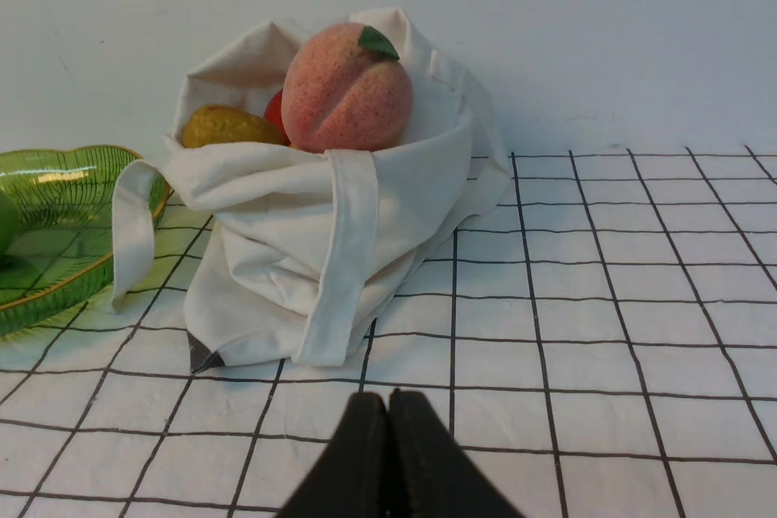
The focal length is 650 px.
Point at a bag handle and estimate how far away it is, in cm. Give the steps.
Location: (321, 351)
Endpoints: (322, 365), (358, 151)
Size in pixels = √((358 - 322)² + (365 - 151)²) = 217 px
True size ≈ 12.2 cm
Depth = focal length × true size / size in pixels = 650 × 12.2 / 217 = 36.5 cm
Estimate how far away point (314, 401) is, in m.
0.350
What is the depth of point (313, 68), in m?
0.429
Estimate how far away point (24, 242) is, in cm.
51.9
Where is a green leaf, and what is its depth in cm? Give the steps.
Location: (372, 40)
Endpoints: (360, 34), (394, 48)
Size in pixels = √((394 - 360)² + (48 - 34)²) = 37 px
True size ≈ 2.5 cm
Depth = focal length × true size / size in pixels = 650 × 2.5 / 37 = 43.9 cm
